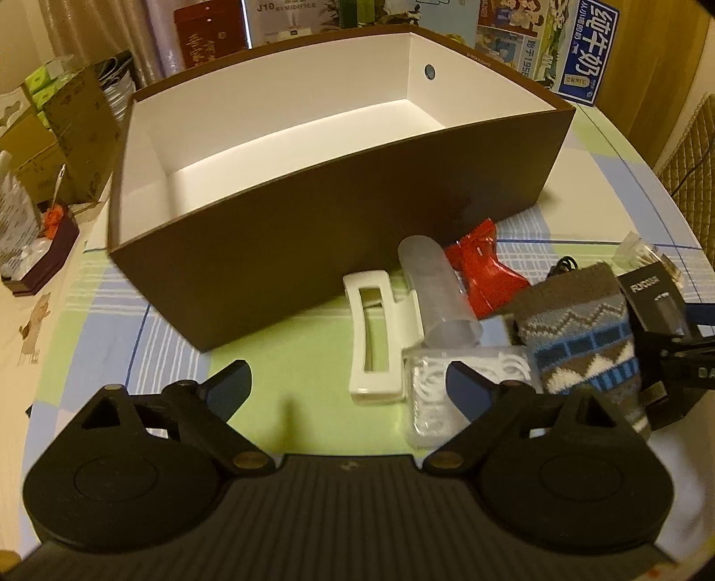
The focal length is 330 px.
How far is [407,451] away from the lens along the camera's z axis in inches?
7.15

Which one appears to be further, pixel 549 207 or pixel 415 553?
pixel 549 207

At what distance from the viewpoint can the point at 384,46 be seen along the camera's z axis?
33.1 centimetres

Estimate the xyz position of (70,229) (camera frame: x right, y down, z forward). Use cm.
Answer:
(-76.6, -14.9, 66.6)

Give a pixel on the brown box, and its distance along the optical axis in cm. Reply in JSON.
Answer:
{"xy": [312, 232], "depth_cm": 17.9}

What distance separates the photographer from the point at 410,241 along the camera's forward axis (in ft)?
0.741

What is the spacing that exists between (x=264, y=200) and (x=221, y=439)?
0.110 metres

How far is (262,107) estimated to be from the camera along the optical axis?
334mm

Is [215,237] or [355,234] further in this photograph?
[355,234]

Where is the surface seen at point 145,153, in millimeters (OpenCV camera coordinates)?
(-195, -124, 256)

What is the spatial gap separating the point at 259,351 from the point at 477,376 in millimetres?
154

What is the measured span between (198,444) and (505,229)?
29.3cm

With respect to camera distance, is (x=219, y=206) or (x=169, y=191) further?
(x=169, y=191)

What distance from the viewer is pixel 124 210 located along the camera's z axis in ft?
0.529

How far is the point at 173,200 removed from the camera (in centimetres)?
31.1

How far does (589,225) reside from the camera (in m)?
0.283

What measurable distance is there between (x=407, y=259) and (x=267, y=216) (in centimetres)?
10.3

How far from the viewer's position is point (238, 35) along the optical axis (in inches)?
14.73
